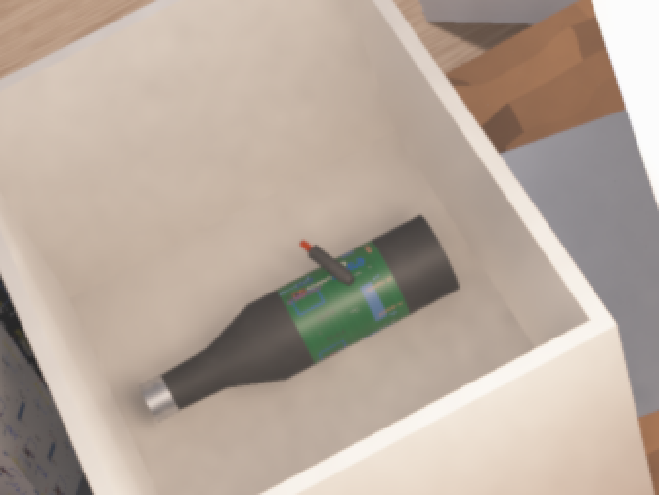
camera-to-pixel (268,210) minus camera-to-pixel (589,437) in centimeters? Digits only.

32

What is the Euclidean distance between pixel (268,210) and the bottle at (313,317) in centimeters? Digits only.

16

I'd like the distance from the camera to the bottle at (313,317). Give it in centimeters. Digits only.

128

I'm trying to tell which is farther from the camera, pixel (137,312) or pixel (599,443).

pixel (137,312)

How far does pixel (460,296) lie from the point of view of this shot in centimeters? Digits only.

132

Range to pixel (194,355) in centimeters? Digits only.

130

